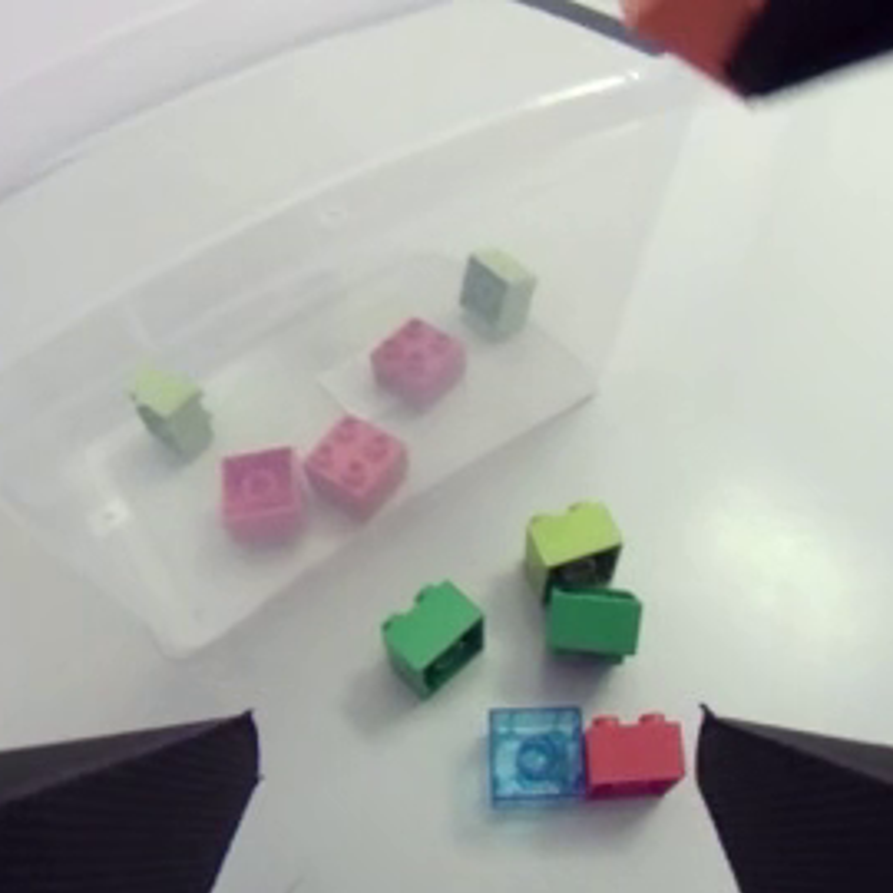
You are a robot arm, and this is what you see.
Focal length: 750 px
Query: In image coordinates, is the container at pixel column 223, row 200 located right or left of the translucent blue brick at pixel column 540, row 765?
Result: left
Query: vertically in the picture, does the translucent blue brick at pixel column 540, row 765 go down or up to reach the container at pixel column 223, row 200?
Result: up
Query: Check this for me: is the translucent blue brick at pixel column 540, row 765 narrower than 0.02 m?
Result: no
